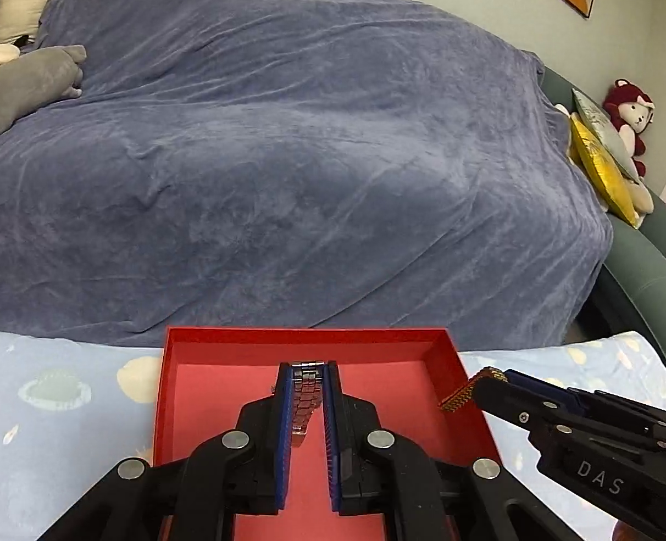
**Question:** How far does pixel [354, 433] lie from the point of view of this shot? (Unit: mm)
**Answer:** 83 mm

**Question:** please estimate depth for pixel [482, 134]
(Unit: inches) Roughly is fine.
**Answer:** 39 in

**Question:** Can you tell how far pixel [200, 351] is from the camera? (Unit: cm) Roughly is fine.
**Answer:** 25 cm

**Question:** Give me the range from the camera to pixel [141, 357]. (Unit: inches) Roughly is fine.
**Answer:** 10 in

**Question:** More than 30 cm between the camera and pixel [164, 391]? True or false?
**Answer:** false

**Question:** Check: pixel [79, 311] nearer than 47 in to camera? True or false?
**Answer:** true

